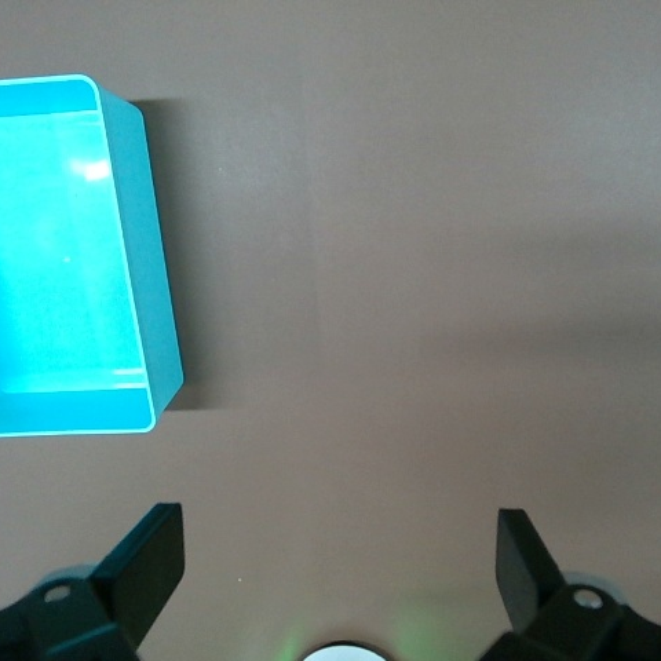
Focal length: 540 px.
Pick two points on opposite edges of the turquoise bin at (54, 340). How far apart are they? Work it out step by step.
Actual size ≈ 32.9 cm
Edges: (42, 77), (57, 434)
Size in the image = √((57 - 42)² + (434 - 77)²) = 357 px
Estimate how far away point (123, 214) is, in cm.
48.3
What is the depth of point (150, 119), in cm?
53.5
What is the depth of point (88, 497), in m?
0.66
